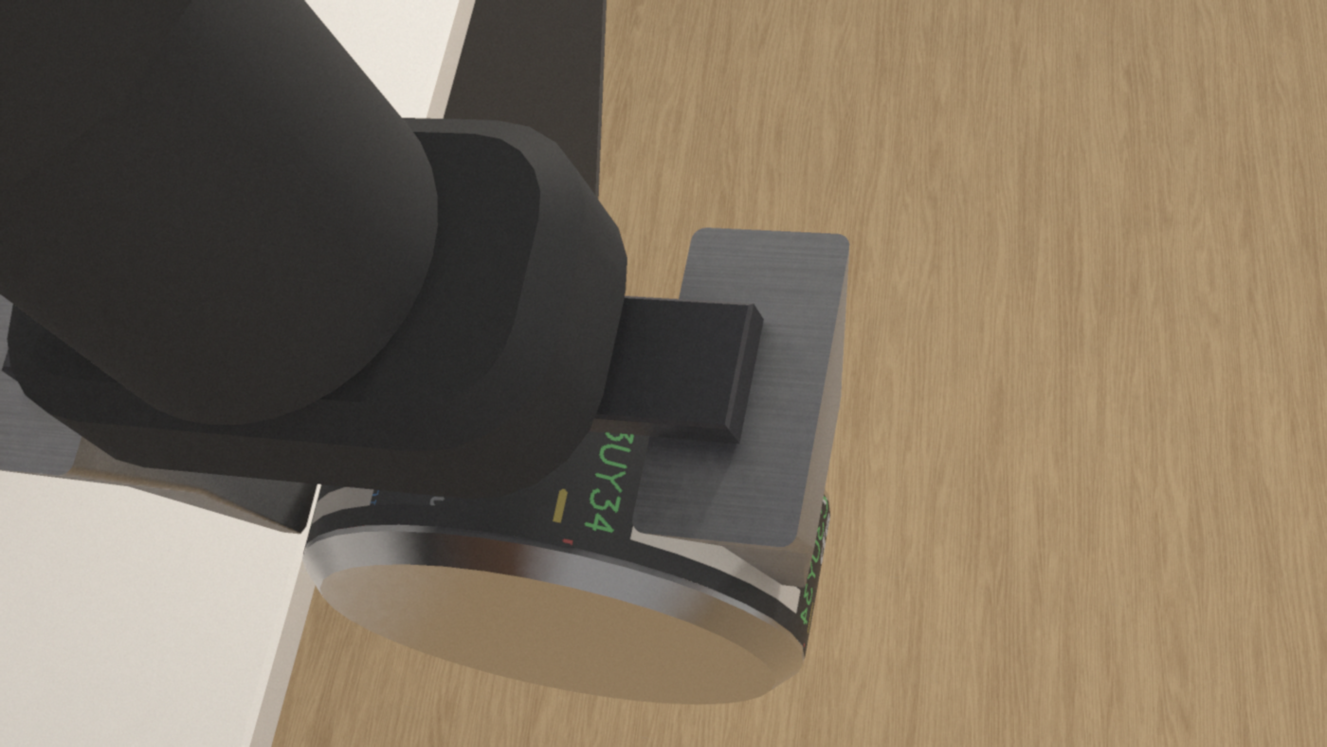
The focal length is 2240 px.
So is the surface at <952, 357> further from the camera than 70 centimetres, would you say?

yes

Which is the far one, the surface at <1, 308> or the surface at <405, 460>?

surface at <1, 308>

How far off is the surface at <248, 236> from whoever took this picture (cm)? Round it. Leave out the unit.

24

Is the surface at <637, 579> farther from the camera than the surface at <881, 472>, or is it the other way around?

surface at <881, 472>

How far from the surface at <248, 236> is the surface at <881, 472> (cm)? Round it. Leave out the unit.

145

How far away from the viewer does the surface at <965, 304> sit (cm)? Round it. Leave out the unit.

179

The surface at <952, 357> is how far from the surface at <1, 308> (cm)? Round it. Leave out the unit.

145

